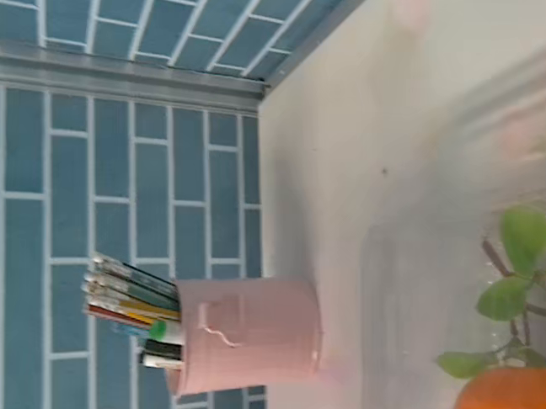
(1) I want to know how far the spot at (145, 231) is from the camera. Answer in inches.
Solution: 26.2 in
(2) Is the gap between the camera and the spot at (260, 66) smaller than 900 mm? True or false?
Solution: True
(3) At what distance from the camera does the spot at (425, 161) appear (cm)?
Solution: 35.0 cm
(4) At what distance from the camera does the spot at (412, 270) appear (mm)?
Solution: 359 mm
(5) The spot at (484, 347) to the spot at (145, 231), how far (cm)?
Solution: 45.3 cm
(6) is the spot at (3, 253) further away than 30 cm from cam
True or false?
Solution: True
